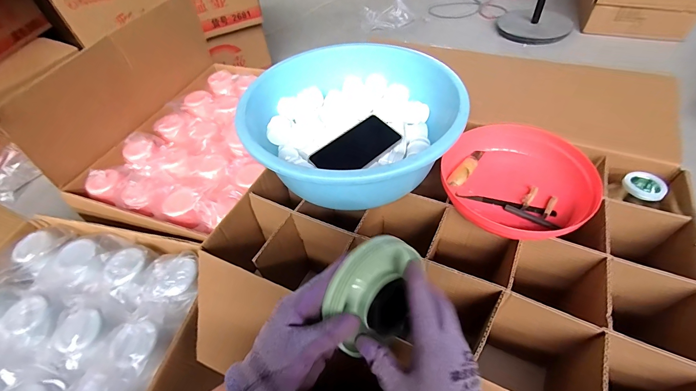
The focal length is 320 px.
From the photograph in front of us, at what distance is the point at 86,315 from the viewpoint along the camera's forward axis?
1.893ft

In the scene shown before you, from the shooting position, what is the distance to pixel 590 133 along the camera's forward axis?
0.707 m

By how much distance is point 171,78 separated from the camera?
988 mm

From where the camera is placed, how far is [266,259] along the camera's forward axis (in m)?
0.499

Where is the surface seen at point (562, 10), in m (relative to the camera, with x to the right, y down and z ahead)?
(1.179, -1.013, 1.767)

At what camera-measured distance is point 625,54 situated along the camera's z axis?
4.846 ft

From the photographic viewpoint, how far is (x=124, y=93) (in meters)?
0.837

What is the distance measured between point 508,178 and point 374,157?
9.34 inches

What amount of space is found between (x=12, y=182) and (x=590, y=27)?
2485 mm

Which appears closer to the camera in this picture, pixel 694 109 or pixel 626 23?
pixel 694 109

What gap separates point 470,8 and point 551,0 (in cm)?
46.1

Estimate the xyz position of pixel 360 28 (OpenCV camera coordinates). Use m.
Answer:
(0.070, -0.946, 1.817)

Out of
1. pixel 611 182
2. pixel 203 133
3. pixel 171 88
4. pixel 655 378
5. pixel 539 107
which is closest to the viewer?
pixel 655 378

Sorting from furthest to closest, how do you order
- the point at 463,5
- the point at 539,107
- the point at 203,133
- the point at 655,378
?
the point at 463,5 > the point at 203,133 > the point at 539,107 > the point at 655,378

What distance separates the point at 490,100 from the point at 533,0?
4.758 ft

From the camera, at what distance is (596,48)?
4.981 ft

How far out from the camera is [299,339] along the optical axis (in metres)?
0.276

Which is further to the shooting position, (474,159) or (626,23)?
(626,23)

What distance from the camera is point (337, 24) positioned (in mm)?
1813

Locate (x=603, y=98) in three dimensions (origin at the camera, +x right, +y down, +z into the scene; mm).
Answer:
(543, -206, 683)

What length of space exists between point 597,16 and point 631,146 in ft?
4.598

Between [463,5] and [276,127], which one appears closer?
[276,127]

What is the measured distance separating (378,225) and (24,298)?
0.671 metres
